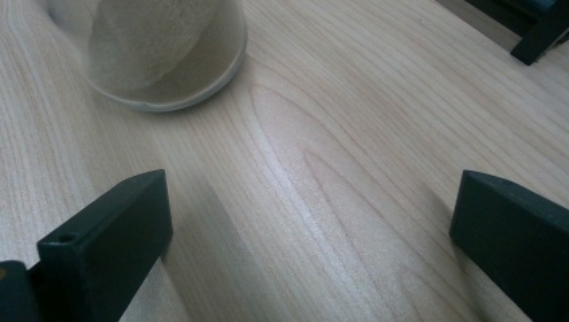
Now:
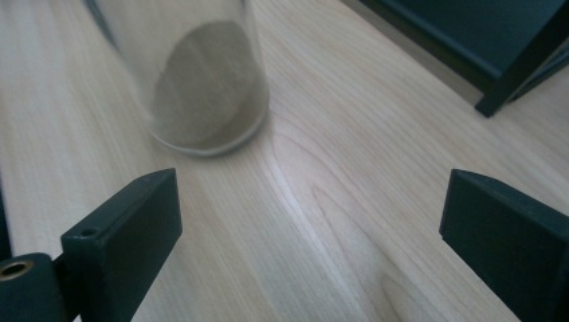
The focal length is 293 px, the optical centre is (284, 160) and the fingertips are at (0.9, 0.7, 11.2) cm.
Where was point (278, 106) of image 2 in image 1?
[260, 53]
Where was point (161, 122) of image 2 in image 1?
[99, 66]
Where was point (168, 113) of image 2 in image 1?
[108, 53]
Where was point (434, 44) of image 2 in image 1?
out of view
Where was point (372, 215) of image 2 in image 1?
[384, 186]
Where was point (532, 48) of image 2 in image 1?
out of view
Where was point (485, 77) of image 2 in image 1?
[521, 18]
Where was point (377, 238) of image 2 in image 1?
[392, 216]
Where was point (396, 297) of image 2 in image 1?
[421, 297]
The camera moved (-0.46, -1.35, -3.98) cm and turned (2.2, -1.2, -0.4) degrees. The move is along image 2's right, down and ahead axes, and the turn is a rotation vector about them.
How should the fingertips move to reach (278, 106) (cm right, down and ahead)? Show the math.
Match in image 1: (260, 53)
Lens distortion: small
Without the rotation = (260, 53) rotated by (-2.2, 1.2, 0.4) degrees = (267, 66)
Shift in y = 66 − 106 = -40 px
Pixels from centre = 66 − 160 = -94 px
Depth = (focal length × move down − pixels from centre × move ahead) / shift = (293 × (-1.35) − (-94) × (-3.98)) / (-40) = (-395.55 − 374.12) / (-40) = -769.67 / (-40) = 19.2 cm
Right of the camera = (x − centre x) × depth / focal length = (278 − 284) × 19.2 / 293 = -0.4 cm
Down from the camera = (y − centre y) × depth / focal length = (106 − 160) × 19.2 / 293 = -3.5 cm
From the fingertips = (right, down, depth) − fingertips = (-0.4, -3.5, 19.2) − (0.9, 0.7, 11.2) = (-1.3, -4.2, 8.0) cm
Would the fingertips close on that exact spot? no
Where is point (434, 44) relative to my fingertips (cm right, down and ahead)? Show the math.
Match in image 1: out of view, so can't triangulate
Depth by eye ≈ 19.8 cm
Right of the camera = (x − centre x) × depth / focal length = (434 − 284) × 19.8 / 293 = 10.1 cm
Down from the camera = (y − centre y) × depth / focal length = (44 − 160) × 19.8 / 293 = -7.8 cm
From the fingertips = (right, down, depth) − fingertips = (10.1, -7.8, 19.8) − (0.9, 0.7, 11.2) = (9.2, -8.5, 8.6) cm
Would the fingertips close on that exact spot? no
